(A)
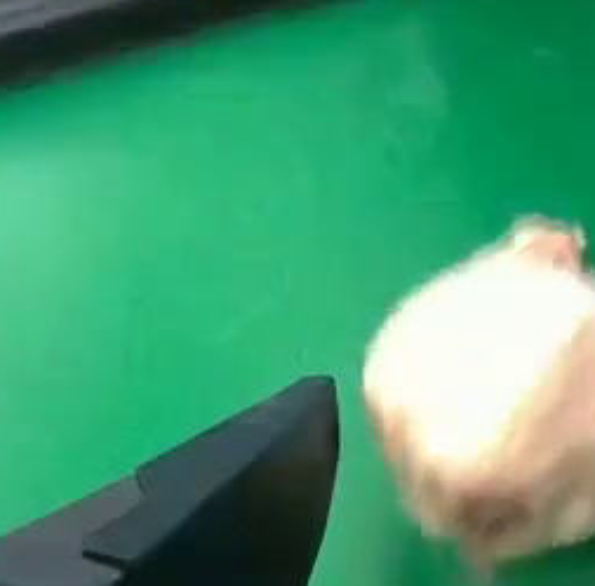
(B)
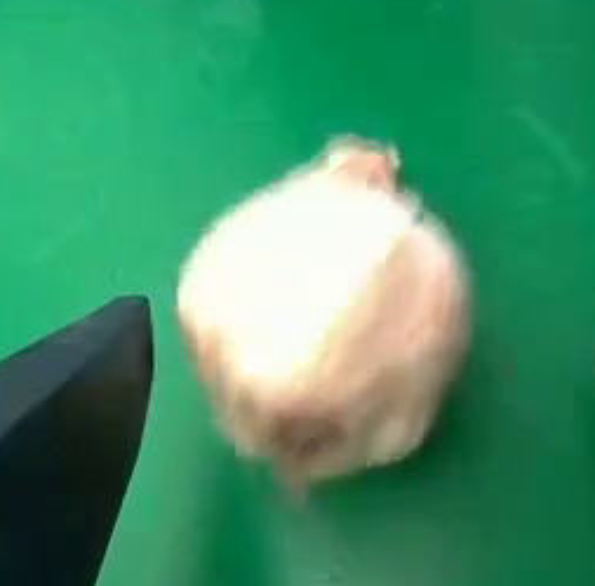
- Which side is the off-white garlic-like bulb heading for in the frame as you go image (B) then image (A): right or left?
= right
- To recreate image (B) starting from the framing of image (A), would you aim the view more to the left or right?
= right
